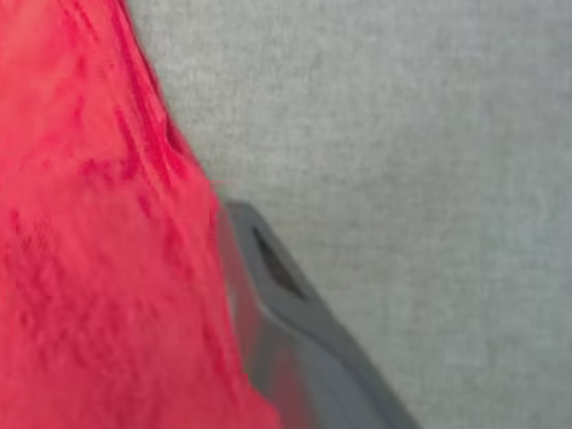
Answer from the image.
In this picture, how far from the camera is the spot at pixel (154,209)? About 19.6 cm from the camera.
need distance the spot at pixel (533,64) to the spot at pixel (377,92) Roughly 4.8 cm.
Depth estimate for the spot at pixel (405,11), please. Depth: 21.0 cm.
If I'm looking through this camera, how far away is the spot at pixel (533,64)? I'd say 21.4 cm.
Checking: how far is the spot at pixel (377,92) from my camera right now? That's 20.7 cm.
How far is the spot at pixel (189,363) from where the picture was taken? Its depth is about 19.7 cm.
